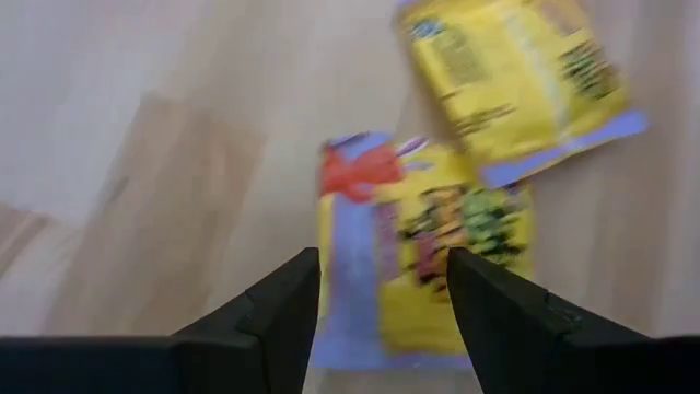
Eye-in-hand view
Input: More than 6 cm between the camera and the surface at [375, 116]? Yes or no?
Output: Yes.
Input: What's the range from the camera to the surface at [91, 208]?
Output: 11.3 cm.
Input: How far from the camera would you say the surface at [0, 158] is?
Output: 11.0 cm.
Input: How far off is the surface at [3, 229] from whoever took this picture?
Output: 10.8 cm.
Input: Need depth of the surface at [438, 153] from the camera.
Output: 13.0 cm.
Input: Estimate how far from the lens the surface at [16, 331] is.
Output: 10.6 cm.
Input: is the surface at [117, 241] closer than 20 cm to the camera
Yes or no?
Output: Yes.
